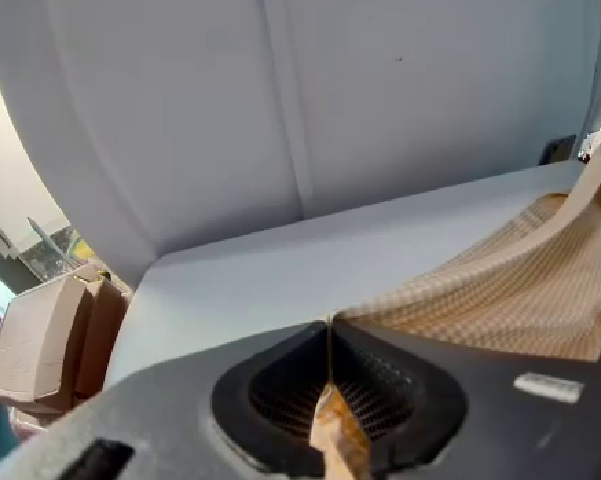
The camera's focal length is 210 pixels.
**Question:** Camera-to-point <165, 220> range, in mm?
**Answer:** 301 mm

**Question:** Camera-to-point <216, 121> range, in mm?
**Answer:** 234 mm

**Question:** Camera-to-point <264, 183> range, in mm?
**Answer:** 305 mm

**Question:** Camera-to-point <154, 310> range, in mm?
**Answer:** 259 mm

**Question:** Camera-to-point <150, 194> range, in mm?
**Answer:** 269 mm

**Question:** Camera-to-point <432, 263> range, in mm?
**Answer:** 224 mm

